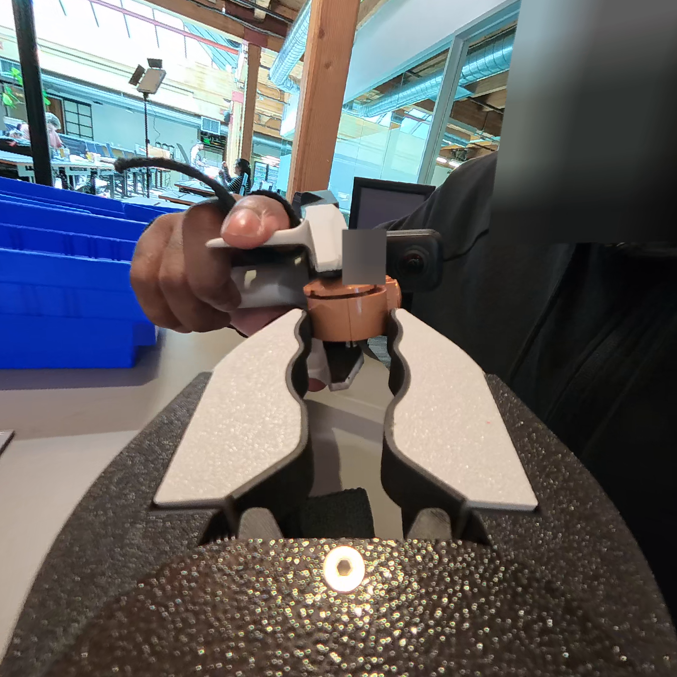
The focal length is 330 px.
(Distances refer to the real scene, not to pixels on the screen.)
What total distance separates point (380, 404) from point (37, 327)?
29.8cm

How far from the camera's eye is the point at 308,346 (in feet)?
0.40

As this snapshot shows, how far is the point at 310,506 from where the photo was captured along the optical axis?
21.0 centimetres

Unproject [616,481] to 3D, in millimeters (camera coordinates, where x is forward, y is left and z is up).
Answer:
(175, -151, -78)

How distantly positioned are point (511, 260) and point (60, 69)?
23.706 feet

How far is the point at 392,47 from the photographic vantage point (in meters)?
3.51

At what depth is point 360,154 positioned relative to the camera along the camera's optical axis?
15.237ft

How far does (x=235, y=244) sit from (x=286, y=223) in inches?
1.30

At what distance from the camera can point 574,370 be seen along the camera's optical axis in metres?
0.20

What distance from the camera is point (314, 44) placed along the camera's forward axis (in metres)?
1.46

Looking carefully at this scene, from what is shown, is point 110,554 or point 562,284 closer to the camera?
point 110,554

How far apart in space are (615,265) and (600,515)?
0.20 m

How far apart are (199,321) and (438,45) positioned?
373.3 cm

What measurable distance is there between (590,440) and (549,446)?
0.16 m

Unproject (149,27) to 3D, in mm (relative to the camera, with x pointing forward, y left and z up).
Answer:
(4985, 2726, 4505)

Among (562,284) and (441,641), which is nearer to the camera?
(441,641)

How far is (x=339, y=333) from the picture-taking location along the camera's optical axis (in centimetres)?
12.6

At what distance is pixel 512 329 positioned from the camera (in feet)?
0.81

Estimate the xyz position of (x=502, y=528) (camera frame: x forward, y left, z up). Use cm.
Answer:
(5.7, -2.9, -3.3)

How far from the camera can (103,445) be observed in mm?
228
